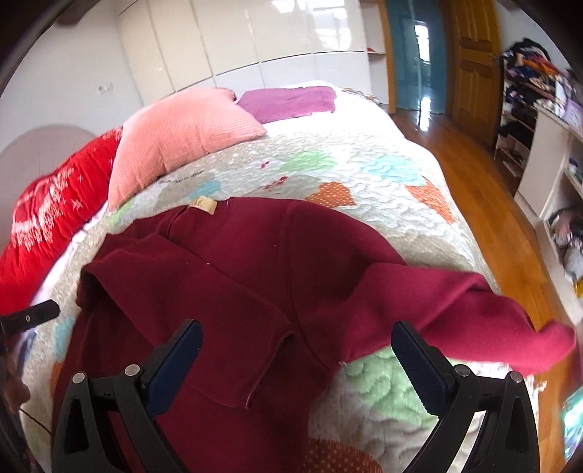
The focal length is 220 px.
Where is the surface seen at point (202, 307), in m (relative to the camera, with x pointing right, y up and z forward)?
(-0.076, -0.041, 0.174)

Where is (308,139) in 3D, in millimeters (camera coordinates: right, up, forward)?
(30, 239, 404)

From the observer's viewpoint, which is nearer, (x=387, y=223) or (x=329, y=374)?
(x=329, y=374)

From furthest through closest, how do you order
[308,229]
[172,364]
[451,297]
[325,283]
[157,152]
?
[157,152], [308,229], [325,283], [451,297], [172,364]

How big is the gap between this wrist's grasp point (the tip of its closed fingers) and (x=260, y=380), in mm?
50

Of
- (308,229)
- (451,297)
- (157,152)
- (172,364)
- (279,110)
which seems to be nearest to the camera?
(172,364)

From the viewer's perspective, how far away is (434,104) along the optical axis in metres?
1.913

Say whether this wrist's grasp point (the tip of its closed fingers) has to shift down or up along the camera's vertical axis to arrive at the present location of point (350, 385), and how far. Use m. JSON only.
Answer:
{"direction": "down", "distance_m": 0.051}

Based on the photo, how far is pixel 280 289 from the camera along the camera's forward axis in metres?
0.188

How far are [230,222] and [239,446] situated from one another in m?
0.233

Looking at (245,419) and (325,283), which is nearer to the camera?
(245,419)

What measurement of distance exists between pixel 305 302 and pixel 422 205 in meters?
0.185

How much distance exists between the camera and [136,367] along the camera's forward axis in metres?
0.062

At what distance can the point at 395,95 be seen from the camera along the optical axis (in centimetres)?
181.6

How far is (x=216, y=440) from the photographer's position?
0.111m

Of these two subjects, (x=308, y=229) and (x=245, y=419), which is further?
(x=308, y=229)

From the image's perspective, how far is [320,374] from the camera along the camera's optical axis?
0.438 ft

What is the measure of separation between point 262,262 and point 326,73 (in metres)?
1.874

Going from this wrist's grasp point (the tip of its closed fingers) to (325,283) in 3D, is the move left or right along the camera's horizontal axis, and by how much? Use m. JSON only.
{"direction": "right", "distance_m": 0.026}

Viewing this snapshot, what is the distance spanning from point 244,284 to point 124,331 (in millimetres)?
149

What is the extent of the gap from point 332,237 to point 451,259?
0.121 m

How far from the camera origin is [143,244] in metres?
0.237

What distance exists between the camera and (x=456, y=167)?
1.188 meters

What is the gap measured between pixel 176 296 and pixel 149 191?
13.95 inches

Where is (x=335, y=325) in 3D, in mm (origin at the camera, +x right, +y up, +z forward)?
(28, -44, 142)

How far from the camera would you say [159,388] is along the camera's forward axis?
6.0 centimetres

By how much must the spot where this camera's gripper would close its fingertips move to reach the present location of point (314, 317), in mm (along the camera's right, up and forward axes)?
(15, -6, 31)
